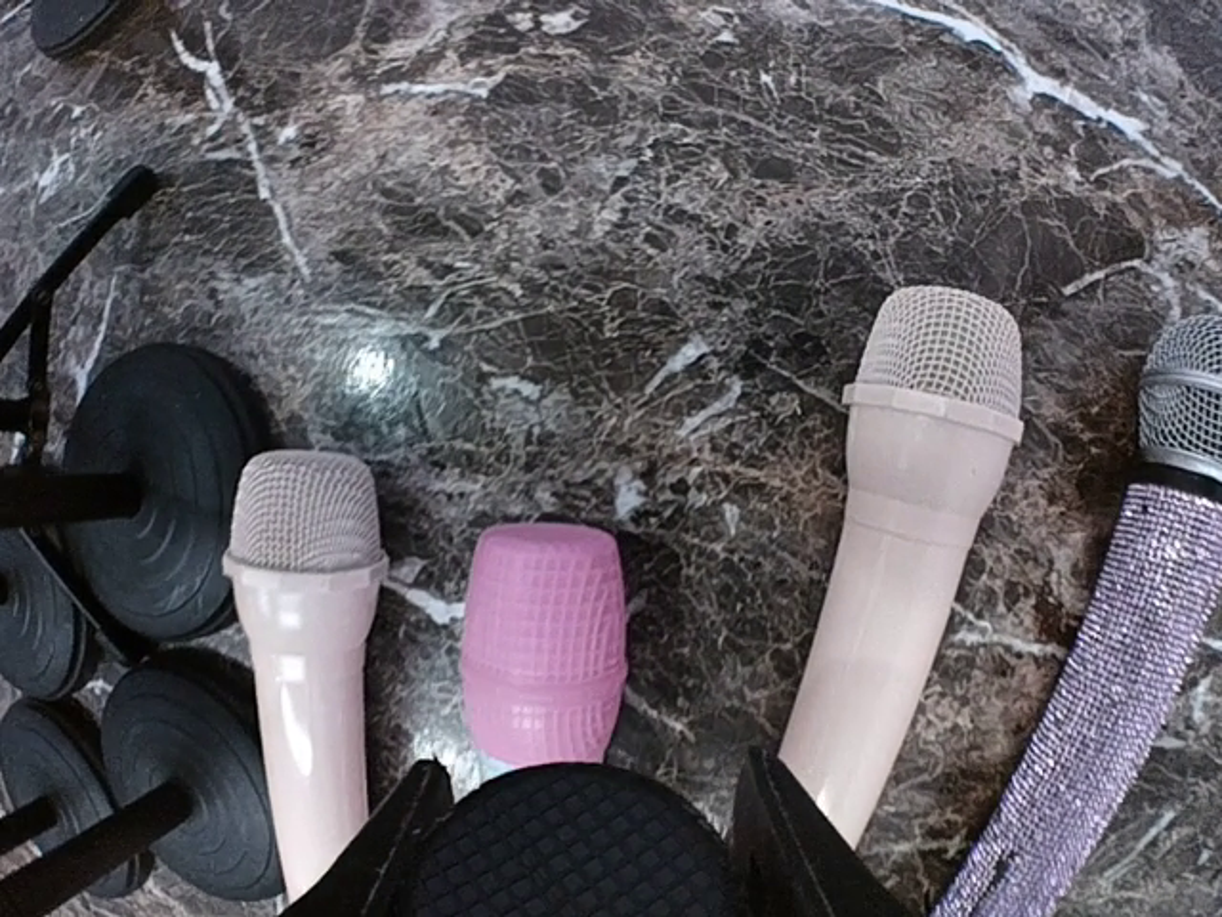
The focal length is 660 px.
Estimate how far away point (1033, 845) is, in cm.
14.4
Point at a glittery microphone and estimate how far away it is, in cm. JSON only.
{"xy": [1127, 669], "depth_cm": 13.8}
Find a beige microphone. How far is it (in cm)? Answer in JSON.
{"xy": [913, 516], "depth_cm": 14.5}
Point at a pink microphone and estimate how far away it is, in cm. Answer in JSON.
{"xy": [543, 640], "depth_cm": 15.4}
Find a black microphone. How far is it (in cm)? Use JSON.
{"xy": [573, 843], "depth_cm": 7.2}
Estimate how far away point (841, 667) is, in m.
0.156
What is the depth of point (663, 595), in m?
0.191
